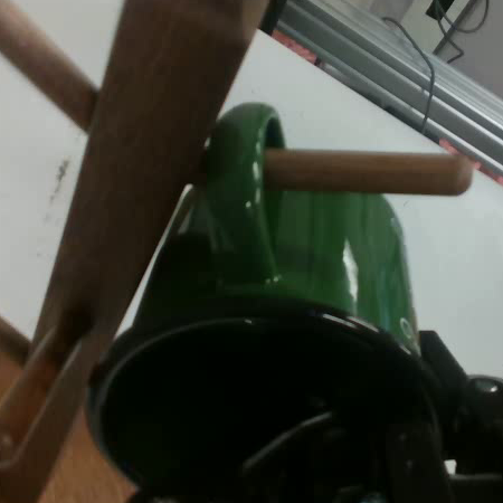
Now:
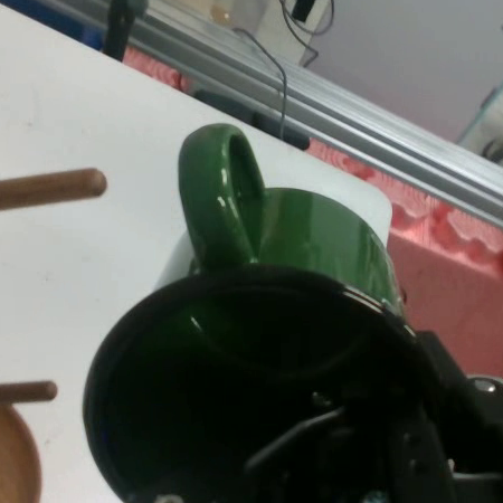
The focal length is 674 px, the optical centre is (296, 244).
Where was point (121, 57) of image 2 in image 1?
[270, 33]
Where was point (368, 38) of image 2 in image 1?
out of view
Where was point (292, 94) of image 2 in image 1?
[439, 95]
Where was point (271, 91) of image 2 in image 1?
[415, 88]
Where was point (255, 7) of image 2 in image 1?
out of view
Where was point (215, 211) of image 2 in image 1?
moved
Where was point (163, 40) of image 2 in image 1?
[309, 23]
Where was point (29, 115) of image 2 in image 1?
hidden
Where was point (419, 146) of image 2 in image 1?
out of view
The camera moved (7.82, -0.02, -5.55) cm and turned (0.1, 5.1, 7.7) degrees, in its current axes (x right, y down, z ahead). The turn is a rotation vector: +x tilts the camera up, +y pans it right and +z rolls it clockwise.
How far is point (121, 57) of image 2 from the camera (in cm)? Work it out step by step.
Same point in image 1: (270, 33)
Lens distortion: small
Without the rotation = (270, 33) rotated by (-0.1, -5.1, -7.7) degrees = (181, 42)
Disparity in x = 181 - 121 = 60 px
Pixels from centre = 181 - 296 = -115 px
Depth = (focal length * move right - pixels from centre * move ahead) / disparity = (674 * 7.82 - (-115) * (-5.55)) / 60 = (5270.68 - 638.25) / 60 = 4632.43 / 60 = 77.2 cm
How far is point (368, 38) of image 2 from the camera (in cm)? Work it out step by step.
Same point in image 1: out of view, so can't triangulate
Depth: about 103.9 cm
